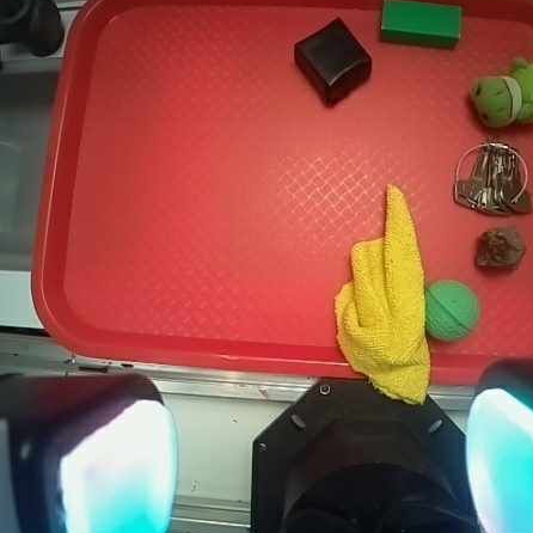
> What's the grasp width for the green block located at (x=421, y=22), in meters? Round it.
0.04 m.
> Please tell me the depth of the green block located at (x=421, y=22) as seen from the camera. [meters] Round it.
0.32 m.
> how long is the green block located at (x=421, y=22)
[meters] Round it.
0.07 m.
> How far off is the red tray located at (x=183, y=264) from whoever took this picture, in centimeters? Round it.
32 cm.
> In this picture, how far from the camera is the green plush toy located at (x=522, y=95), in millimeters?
302 mm.
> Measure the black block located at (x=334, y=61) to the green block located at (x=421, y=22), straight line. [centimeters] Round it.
8 cm.
